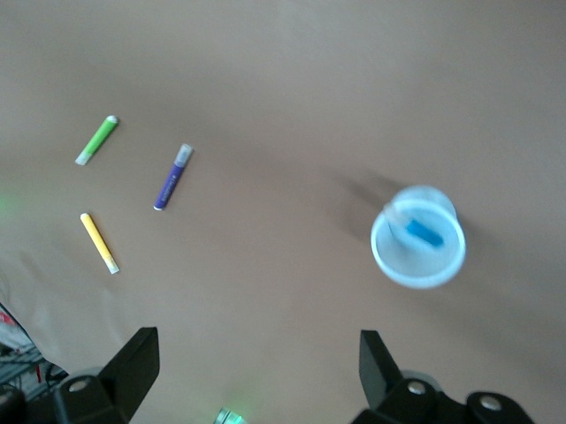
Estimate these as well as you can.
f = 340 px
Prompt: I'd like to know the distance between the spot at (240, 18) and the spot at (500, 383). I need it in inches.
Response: 23.4 in.

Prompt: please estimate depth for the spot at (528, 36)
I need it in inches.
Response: 13.5 in.

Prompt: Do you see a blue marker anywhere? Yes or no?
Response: Yes.

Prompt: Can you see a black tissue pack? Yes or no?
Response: No.

